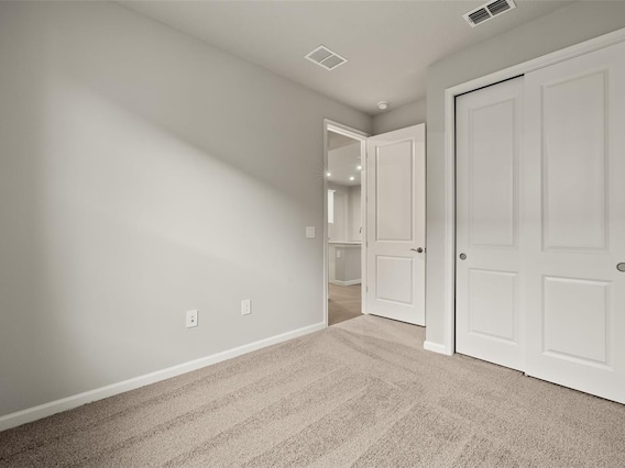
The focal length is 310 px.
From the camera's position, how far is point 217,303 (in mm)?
2589

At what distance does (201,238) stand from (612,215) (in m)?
2.86

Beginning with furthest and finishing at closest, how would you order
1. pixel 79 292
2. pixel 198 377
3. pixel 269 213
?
pixel 269 213 > pixel 198 377 > pixel 79 292

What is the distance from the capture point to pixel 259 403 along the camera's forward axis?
1929 millimetres

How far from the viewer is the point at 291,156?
124 inches

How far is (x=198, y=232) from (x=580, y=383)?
2.95 metres

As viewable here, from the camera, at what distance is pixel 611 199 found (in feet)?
6.34

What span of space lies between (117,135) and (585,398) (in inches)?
140

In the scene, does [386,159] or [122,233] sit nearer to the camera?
[122,233]

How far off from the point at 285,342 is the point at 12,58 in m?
2.82

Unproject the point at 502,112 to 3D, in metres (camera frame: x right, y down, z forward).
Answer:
(1.52, -0.98, 2.44)

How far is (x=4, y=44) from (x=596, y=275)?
150 inches

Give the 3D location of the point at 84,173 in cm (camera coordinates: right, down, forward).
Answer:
(-144, -39, 195)

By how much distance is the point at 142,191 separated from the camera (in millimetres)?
2184

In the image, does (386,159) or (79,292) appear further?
(386,159)

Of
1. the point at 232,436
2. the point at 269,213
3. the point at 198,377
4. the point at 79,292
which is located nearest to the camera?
the point at 232,436

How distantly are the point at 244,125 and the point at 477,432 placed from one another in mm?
2778

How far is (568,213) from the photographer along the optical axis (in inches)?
82.8

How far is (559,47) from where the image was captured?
2117mm

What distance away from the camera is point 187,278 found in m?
2.41

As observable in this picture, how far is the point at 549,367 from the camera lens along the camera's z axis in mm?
2192

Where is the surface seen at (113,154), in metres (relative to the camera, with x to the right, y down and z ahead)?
(-1.33, -0.54, 2.07)

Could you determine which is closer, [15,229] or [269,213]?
[15,229]
